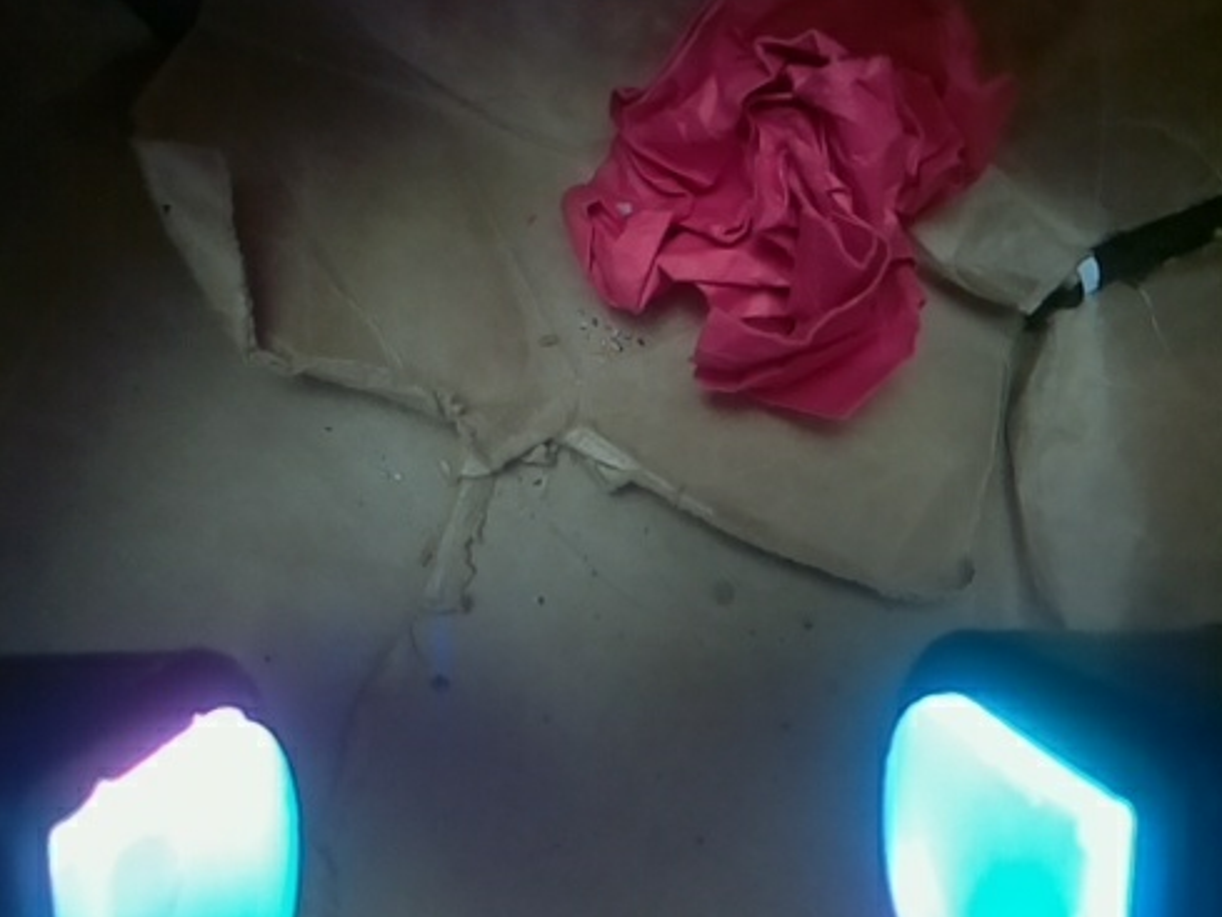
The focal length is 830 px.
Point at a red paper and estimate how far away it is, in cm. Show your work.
Position in the image: (823, 108)
Edges: (700, 289), (965, 17)
Apparent size = sqrt((965 - 700)**2 + (289 - 17)**2) = 380 px
Physical size ~ 5.3 cm
Depth = focal length * physical size / apparent size = 830 * 5.3 / 380 = 11.6 cm
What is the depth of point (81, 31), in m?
0.125
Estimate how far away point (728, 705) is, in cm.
12.9
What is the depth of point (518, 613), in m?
0.128
